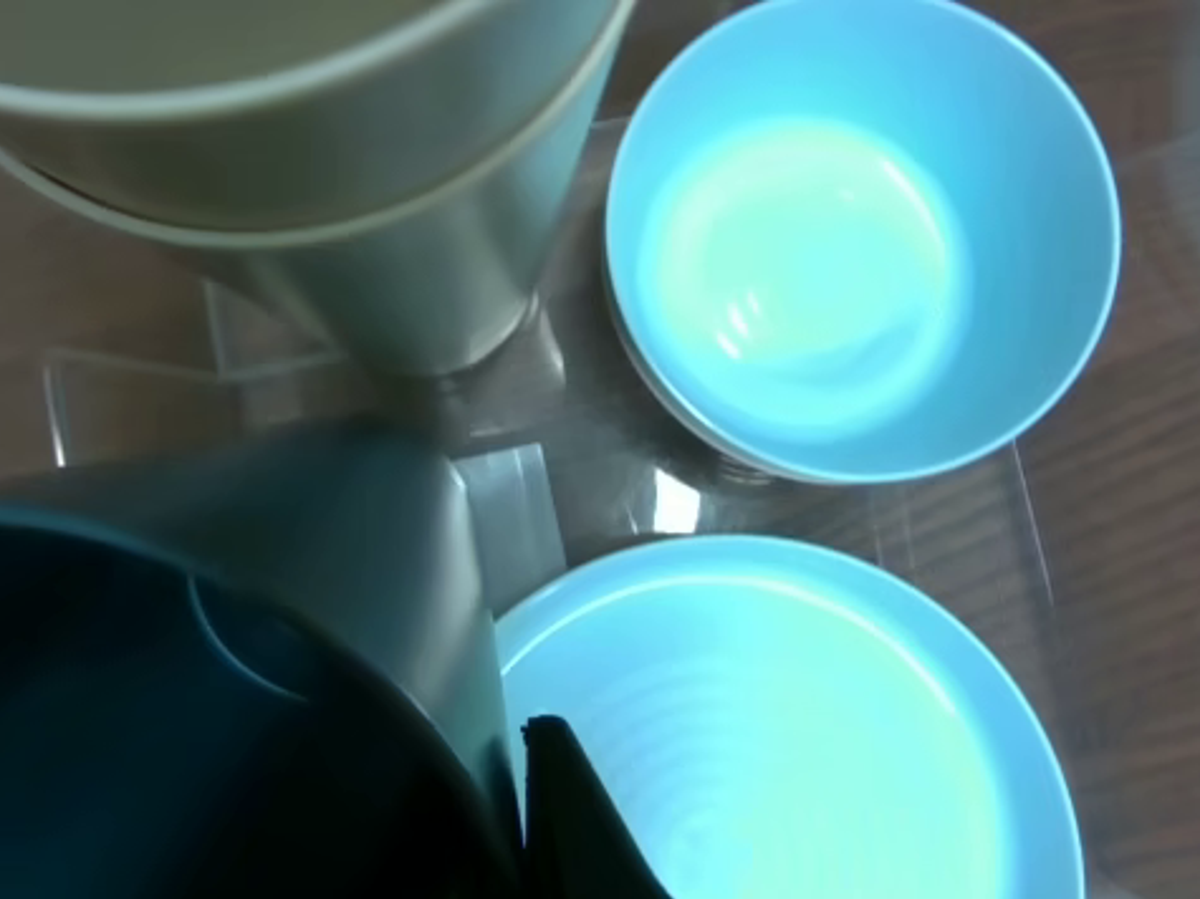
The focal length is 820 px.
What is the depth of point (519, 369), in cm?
26.4
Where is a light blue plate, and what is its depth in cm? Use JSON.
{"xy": [809, 731], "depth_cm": 23.3}
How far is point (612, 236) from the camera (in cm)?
19.1
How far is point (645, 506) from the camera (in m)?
0.260
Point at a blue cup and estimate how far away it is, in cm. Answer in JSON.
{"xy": [867, 218], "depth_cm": 22.9}
